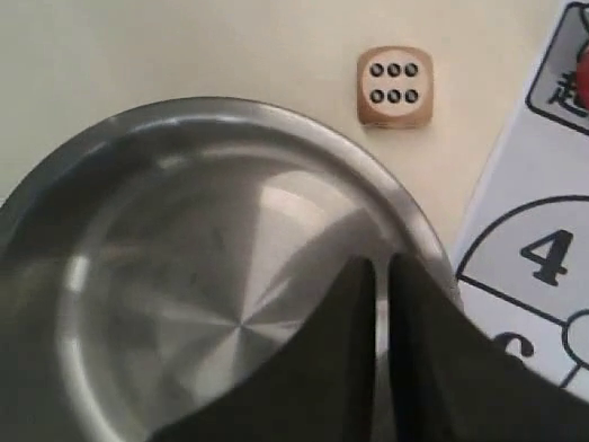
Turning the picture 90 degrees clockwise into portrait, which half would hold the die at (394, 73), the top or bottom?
Bottom.
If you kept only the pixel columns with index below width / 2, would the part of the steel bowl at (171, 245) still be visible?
Yes.
